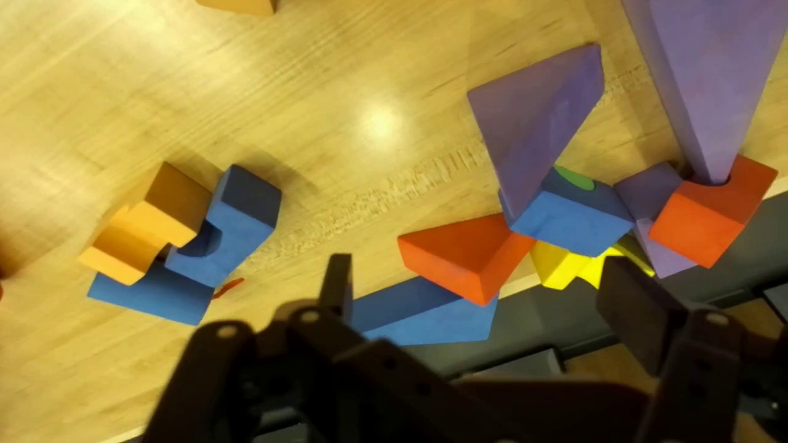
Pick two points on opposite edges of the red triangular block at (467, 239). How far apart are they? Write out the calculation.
True span: about 6.3 cm
Edges: (434, 282), (486, 216)
Apparent span = sqrt((486 - 434)^2 + (282 - 216)^2) = 84 px
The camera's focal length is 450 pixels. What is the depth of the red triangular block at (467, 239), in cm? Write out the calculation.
Distance = focal length * true span / apparent span = 450 * 6.3 / 84 = 33.8 cm
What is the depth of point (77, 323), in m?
0.390
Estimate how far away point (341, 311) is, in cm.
12.3
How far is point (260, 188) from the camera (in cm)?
28.9
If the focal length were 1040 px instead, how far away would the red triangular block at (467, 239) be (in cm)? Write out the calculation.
Distance = focal length * true span / apparent span = 1040 * 6.3 / 84 = 78.0 cm
